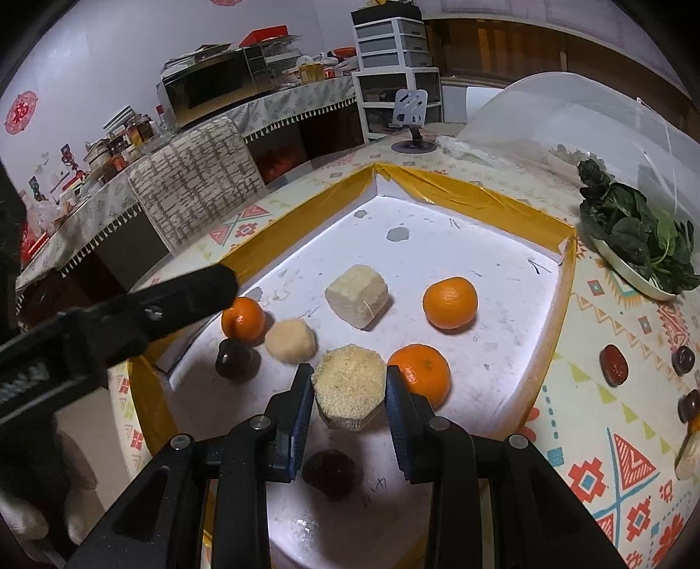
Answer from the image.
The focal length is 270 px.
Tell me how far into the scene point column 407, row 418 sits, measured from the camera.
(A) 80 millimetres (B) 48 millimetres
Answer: (A)
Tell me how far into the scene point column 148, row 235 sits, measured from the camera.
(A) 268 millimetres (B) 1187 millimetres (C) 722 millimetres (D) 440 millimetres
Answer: (B)
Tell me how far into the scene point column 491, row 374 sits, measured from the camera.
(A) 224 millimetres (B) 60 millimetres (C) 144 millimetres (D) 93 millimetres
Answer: (C)
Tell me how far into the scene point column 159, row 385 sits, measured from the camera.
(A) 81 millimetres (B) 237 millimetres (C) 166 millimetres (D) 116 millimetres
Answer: (C)
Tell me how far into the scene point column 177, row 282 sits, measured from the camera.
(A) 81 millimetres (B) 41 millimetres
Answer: (A)
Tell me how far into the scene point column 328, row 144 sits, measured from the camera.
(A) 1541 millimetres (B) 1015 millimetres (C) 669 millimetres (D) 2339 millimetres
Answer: (A)
